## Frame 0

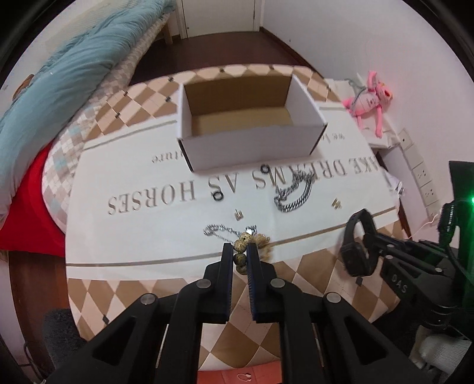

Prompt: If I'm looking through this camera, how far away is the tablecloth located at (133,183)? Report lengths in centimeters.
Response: Around 23.9 cm

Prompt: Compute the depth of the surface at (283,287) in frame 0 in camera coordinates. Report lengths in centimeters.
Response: Around 7.1 cm

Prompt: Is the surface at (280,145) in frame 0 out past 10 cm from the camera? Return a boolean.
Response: True

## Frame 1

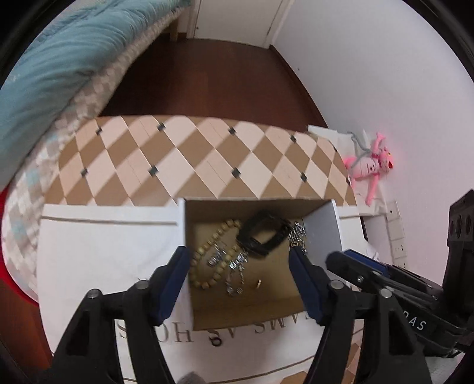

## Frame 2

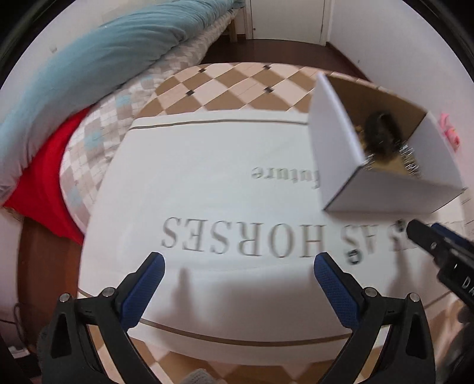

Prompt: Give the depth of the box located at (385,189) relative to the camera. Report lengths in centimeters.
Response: Around 10.2 cm

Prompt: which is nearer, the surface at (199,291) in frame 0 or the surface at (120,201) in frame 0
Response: The surface at (199,291) in frame 0

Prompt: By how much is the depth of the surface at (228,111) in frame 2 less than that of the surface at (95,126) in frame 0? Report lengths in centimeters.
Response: 7.8 cm

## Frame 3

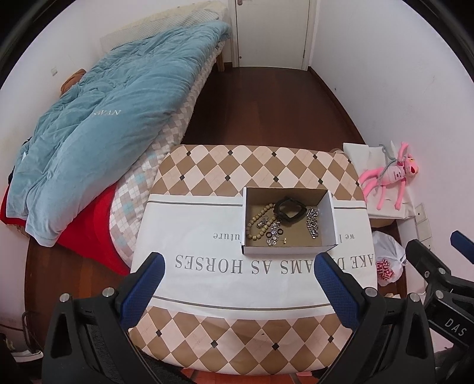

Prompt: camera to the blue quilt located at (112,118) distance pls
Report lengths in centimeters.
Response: Around 36.3 cm

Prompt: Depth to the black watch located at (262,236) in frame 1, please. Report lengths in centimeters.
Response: Around 23.9 cm

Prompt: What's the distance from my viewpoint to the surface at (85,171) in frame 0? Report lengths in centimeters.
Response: Around 24.8 cm

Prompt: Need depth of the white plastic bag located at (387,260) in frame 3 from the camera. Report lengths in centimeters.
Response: Around 57.2 cm

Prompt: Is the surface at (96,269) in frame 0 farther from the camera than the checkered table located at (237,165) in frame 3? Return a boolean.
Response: False

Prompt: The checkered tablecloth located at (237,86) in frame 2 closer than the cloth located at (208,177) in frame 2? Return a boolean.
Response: False

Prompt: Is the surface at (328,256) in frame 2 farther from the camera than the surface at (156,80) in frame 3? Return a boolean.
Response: False

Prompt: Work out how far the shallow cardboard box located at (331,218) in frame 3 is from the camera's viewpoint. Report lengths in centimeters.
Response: Around 32.5 cm

